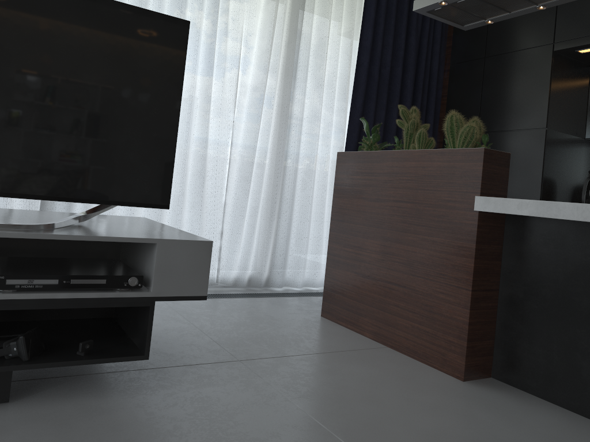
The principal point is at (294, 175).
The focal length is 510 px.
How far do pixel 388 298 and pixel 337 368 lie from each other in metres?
0.54

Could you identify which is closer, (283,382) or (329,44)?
(283,382)

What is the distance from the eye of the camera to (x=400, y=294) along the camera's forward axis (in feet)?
7.97

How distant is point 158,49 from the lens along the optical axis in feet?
6.00

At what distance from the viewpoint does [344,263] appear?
9.27ft

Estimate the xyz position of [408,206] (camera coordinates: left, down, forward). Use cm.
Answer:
(-55, 15, 245)

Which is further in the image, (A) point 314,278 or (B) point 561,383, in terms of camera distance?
(A) point 314,278

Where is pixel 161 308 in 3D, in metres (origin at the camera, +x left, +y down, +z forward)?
(0.73, 0.72, 2.77)

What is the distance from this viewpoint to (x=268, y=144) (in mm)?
3604

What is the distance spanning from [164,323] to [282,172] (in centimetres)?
146

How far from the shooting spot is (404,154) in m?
2.51

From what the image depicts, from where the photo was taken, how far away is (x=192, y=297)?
1.70 meters

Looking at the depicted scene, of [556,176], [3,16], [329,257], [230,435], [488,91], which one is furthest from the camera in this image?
[488,91]

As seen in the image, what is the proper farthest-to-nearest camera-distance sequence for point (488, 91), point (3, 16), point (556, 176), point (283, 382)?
point (488, 91)
point (556, 176)
point (283, 382)
point (3, 16)

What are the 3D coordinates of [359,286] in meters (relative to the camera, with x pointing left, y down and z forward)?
(-0.34, 0.59, 2.69)

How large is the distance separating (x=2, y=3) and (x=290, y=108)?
222 centimetres

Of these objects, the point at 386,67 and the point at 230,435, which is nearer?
the point at 230,435

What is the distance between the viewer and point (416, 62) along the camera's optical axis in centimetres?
418

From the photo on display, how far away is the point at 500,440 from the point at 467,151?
1113 millimetres

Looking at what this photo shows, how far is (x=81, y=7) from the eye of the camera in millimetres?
1695

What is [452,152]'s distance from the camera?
88.7 inches

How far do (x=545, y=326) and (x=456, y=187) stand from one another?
647 mm

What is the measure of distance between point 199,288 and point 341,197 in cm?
135
